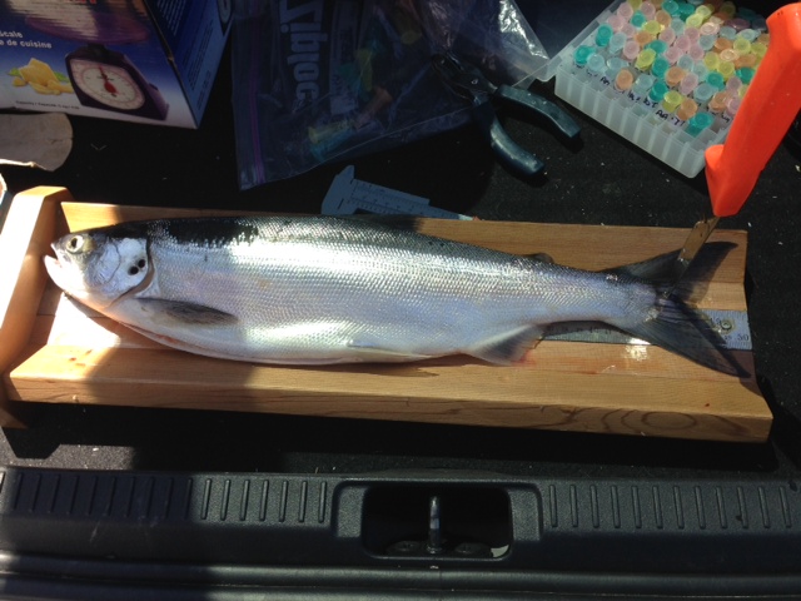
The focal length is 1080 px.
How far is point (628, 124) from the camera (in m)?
0.907
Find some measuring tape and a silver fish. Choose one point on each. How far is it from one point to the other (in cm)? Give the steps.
Measuring tape: pixel (607, 334), depth ≈ 78.3 cm
Silver fish: pixel (356, 292), depth ≈ 76.3 cm
Offset in the image plane ≈ 18.3 cm
Depth offset = 78.3 - 76.3 = 2.0 cm
Straight-line distance = sqrt(offset in the image plane^2 + depth offset^2) = sqrt(18.3^2 + 2.0^2) = 18.4 cm
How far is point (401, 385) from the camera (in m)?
0.761
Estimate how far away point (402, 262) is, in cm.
76.6
